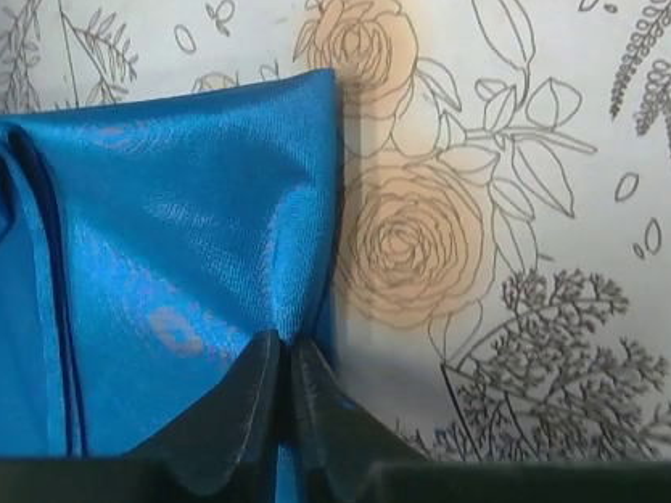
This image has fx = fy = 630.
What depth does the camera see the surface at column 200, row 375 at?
16.5 centimeters, roughly.

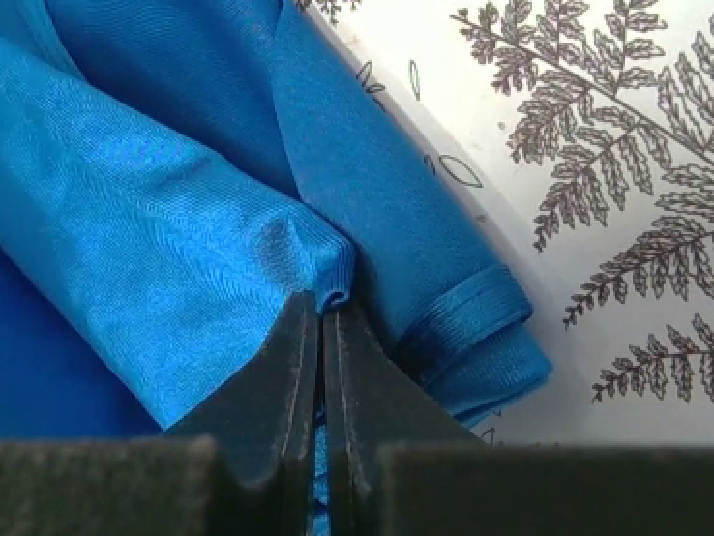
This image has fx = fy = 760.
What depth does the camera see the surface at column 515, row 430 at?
13.7 centimeters, roughly.

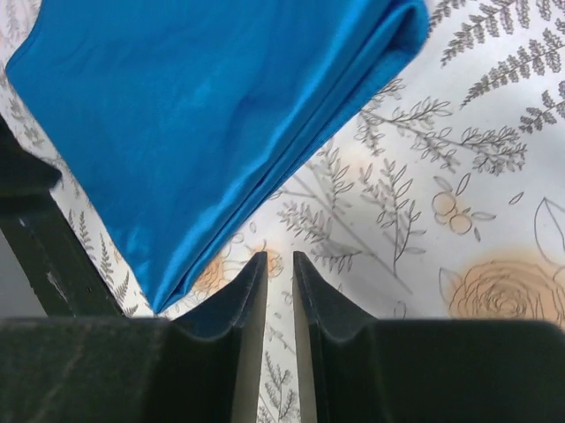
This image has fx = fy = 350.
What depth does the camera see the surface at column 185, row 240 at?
20.9 centimeters, roughly.

